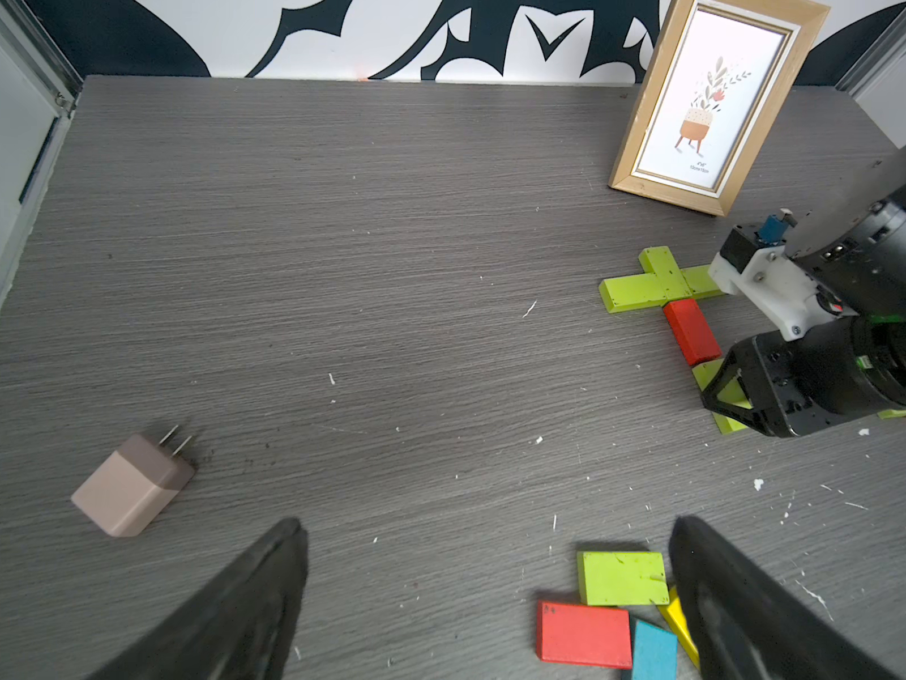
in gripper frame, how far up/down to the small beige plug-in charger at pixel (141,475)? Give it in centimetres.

The up/down offset of the small beige plug-in charger at pixel (141,475) from the tool axis, in the gripper's frame, is 10.1 cm down.

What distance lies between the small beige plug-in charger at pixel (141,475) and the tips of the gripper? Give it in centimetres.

The fingertips are 26.6 cm from the small beige plug-in charger at pixel (141,475).

